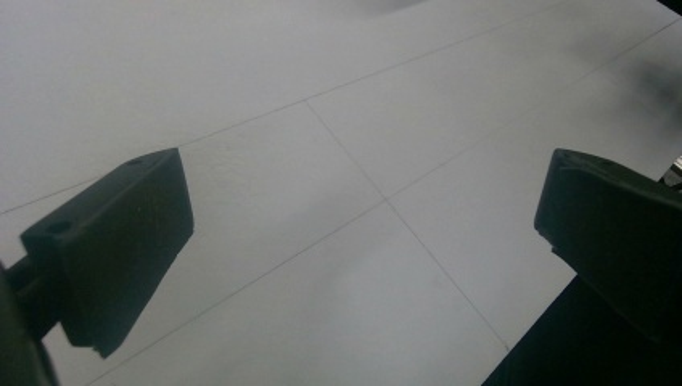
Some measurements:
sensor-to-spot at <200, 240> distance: 18.2 cm
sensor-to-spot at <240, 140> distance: 21.9 cm
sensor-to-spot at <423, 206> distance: 22.5 cm
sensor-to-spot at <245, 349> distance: 16.1 cm
